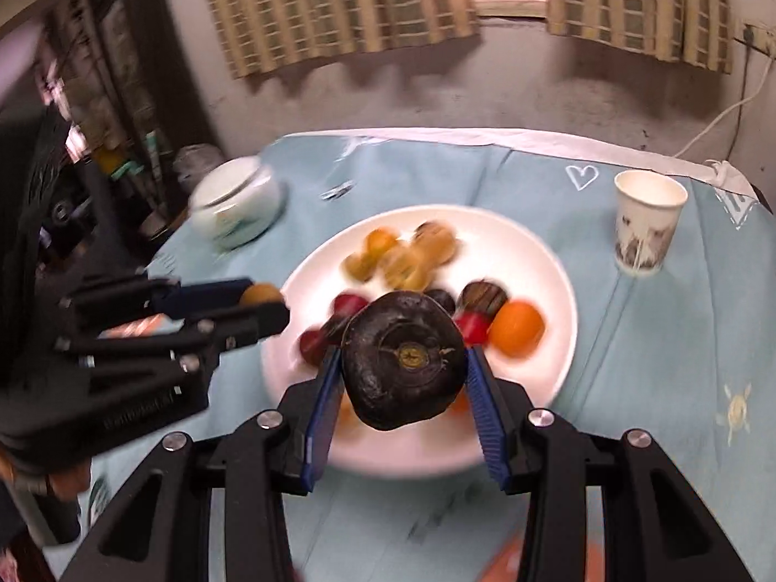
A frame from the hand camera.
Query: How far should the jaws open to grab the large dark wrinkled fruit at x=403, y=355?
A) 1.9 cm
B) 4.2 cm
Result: B
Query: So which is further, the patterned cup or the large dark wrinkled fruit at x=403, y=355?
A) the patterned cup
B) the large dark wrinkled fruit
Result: A
